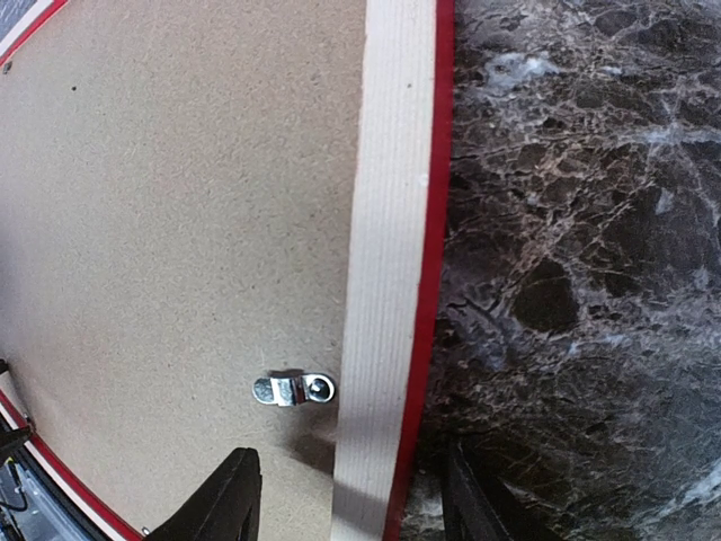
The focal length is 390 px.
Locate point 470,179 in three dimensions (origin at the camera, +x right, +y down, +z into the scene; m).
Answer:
(0.028, -0.021, 0.086)

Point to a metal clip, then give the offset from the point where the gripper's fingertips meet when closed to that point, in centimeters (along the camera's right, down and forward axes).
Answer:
[293, 389], offset (-1.5, -2.1, 0.4)

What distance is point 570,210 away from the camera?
0.254ft

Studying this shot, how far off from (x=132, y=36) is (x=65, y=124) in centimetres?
6.1

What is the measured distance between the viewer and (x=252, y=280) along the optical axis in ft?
0.335

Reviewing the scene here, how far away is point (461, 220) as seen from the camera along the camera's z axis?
8.8 cm

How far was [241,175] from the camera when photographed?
0.327 feet

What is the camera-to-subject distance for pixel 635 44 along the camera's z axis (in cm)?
6.4

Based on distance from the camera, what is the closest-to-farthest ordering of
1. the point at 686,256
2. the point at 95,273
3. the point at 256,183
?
the point at 686,256 < the point at 256,183 < the point at 95,273

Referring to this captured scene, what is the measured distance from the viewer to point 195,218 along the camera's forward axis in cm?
10.8

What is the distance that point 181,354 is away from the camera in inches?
4.67

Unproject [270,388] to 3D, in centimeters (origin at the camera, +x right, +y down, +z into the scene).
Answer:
(-2.2, 3.2, 10.1)

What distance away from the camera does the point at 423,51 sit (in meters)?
0.067

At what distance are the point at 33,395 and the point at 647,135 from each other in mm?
351

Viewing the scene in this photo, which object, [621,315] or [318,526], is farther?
[318,526]

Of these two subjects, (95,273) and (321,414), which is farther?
(95,273)

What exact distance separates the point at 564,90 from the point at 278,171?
0.073 meters

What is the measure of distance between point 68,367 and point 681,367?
25.2cm
